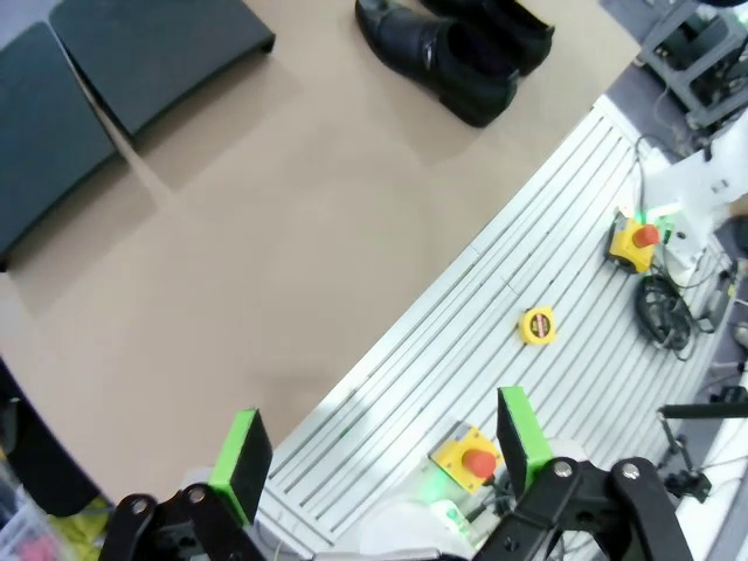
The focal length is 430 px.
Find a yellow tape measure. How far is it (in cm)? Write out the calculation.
Position in the image: (538, 326)
Endpoints: (537, 307), (537, 345)
Size in the image = 345 - 307 = 38 px
Physical size: about 6.0 cm
Distance from the camera = focal length * physical size / size in the image = 430 * 6.0 / 38 = 67.9 cm
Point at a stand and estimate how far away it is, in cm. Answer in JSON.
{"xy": [130, 70], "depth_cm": 39.0}
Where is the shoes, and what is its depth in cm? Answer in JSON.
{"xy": [450, 60], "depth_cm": 47.6}
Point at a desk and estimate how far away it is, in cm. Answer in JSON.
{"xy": [270, 269], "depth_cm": 46.6}
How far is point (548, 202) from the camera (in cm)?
71.4
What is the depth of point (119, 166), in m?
0.45
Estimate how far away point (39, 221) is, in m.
0.36
